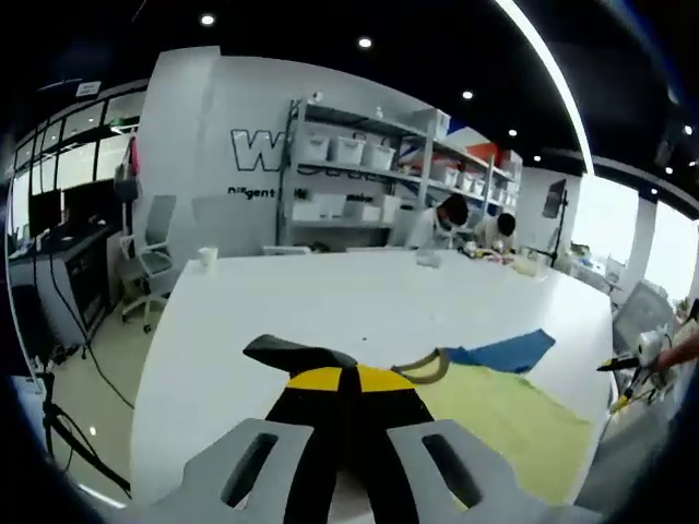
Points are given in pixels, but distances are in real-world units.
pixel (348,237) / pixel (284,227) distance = 0.8m
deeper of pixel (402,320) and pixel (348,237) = Pixel (348,237)
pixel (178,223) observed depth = 1.9m
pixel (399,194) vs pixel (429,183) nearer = Pixel (429,183)
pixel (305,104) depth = 1.6m
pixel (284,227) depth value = 2.4m
